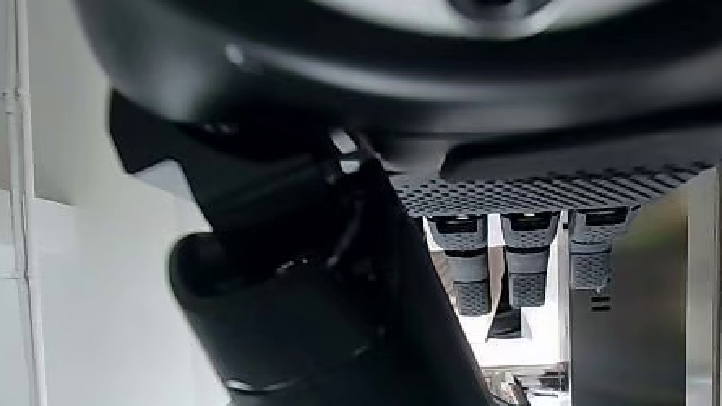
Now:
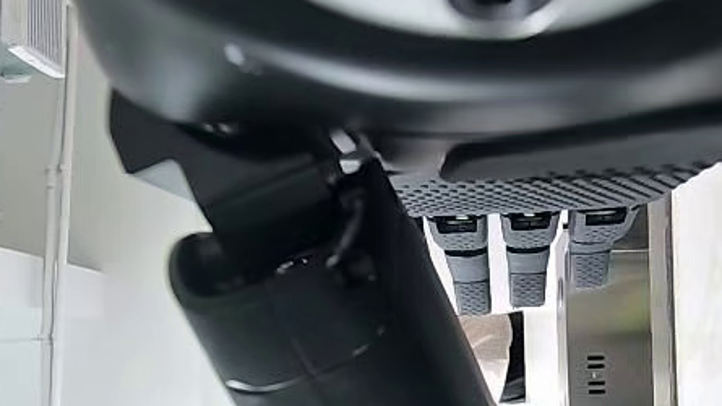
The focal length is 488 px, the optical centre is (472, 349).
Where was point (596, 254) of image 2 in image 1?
on the gripper
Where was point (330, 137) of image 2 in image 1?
on the gripper
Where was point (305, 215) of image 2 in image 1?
on the gripper
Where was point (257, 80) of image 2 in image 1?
on the gripper
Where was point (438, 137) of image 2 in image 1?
on the gripper
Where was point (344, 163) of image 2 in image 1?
on the gripper
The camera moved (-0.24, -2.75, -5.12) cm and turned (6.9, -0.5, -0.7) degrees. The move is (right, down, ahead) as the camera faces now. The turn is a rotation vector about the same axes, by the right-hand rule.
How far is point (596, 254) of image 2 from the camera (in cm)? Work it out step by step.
In image 1: it moves with the camera, so can't triangulate
Estimated depth: about 15.4 cm
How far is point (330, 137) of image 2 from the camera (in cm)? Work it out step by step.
In image 1: it moves with the camera, so can't triangulate
Estimated depth: about 5.5 cm
